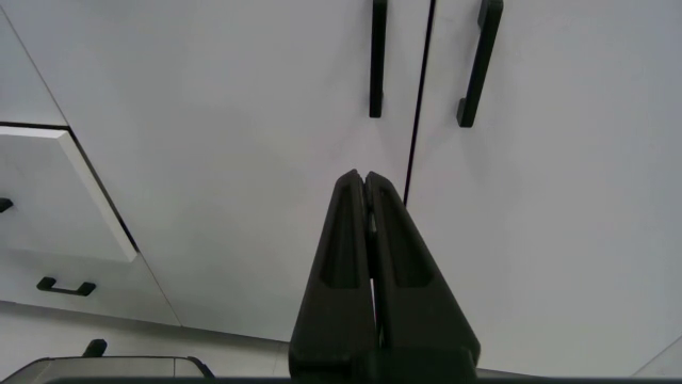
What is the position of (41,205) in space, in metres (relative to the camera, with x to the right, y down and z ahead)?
(-0.407, 0.013, 0.479)

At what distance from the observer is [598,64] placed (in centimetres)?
27.9

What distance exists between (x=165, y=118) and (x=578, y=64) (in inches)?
15.56

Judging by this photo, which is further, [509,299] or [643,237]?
[509,299]

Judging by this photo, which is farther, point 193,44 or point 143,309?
point 143,309

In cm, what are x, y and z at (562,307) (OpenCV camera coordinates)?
(31.0, 15.4, 47.1)

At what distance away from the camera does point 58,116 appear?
39.6 centimetres

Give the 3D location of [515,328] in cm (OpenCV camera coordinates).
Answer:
(26.8, 19.8, 51.4)

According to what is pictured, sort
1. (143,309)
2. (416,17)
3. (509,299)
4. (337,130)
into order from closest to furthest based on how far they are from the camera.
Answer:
(416,17)
(337,130)
(509,299)
(143,309)

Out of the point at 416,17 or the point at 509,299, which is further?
the point at 509,299

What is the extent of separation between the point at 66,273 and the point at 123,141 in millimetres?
388

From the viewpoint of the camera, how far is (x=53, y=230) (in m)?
0.51

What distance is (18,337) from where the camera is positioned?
29.24 inches

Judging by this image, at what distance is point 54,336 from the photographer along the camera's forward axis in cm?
74.4

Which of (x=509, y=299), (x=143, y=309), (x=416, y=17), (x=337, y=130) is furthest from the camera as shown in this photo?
(x=143, y=309)

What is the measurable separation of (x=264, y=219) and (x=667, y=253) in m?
0.47

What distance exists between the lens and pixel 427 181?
1.230 feet

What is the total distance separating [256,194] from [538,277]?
1.221 feet

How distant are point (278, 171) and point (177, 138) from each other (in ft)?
0.39

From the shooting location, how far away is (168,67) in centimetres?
33.5

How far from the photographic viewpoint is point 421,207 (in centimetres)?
39.8

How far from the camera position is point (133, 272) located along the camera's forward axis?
0.59 meters

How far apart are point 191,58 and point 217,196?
6.80 inches
